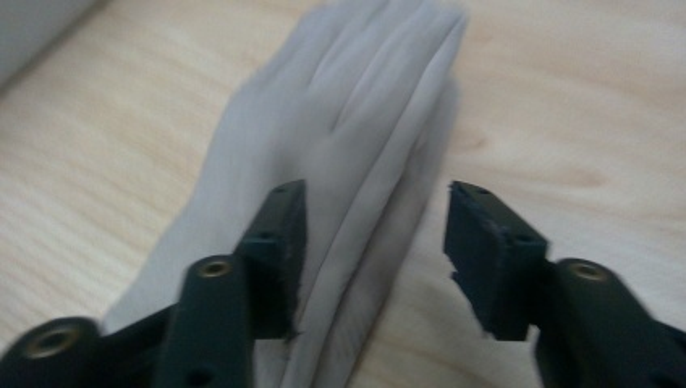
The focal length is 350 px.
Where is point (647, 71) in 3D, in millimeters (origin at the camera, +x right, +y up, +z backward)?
(149, 59, -170)

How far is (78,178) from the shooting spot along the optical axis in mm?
174

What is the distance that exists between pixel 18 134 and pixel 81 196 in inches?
2.48

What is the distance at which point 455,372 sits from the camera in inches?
4.84

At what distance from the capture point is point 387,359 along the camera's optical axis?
127 mm

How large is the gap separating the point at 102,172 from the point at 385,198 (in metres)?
0.142

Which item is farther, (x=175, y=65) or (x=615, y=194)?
(x=175, y=65)

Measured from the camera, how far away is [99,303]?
14.6 cm

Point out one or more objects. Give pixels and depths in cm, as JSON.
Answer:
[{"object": "glove", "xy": [348, 105], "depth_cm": 16.8}]

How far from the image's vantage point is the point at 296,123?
0.166 m

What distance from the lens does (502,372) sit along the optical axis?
0.122 meters

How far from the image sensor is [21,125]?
7.59 inches

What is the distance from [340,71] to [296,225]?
0.113 m

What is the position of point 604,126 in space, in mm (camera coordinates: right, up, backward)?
(119, 30, -159)

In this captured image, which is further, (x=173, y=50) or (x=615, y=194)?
(x=173, y=50)

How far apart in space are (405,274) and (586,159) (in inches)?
3.78

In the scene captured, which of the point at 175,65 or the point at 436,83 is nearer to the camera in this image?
the point at 436,83

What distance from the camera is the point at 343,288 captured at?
0.120m
